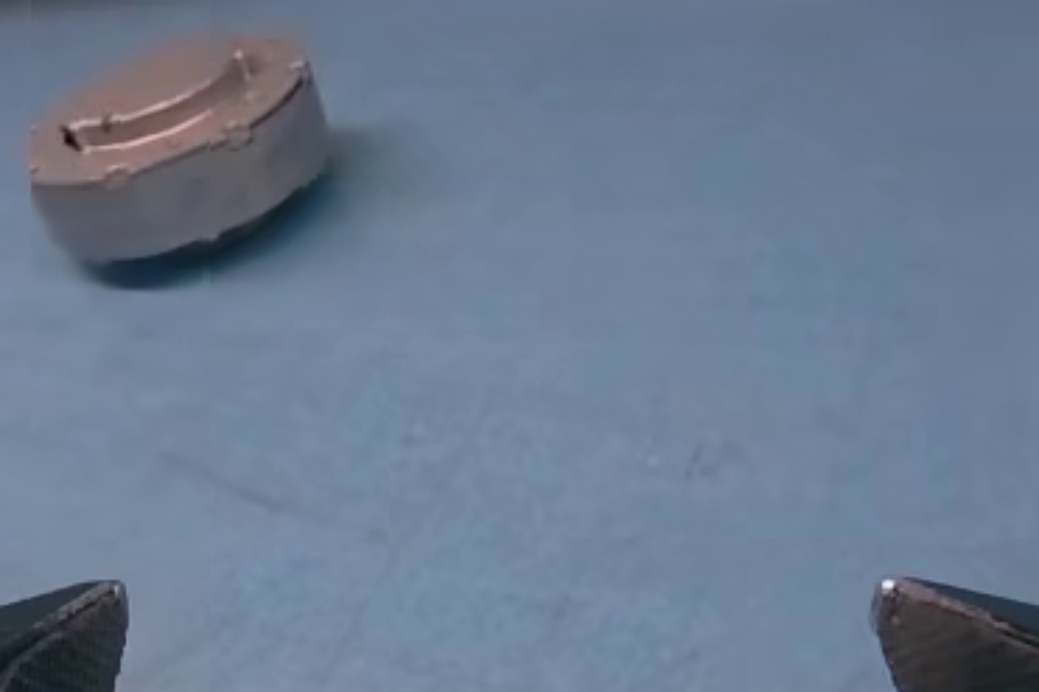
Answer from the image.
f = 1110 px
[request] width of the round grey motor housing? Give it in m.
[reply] 0.095 m
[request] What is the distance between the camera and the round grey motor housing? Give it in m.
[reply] 0.332 m
